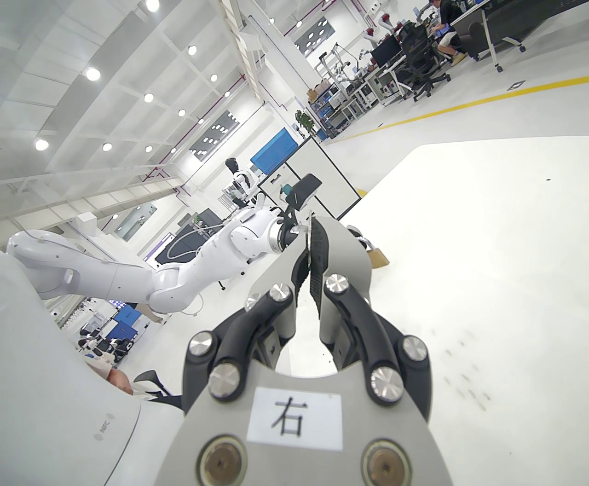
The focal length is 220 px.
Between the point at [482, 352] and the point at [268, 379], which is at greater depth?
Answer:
the point at [482, 352]
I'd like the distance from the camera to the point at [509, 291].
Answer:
around 239mm
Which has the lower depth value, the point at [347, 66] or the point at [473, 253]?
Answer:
the point at [473, 253]
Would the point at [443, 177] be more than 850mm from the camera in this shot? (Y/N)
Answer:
N
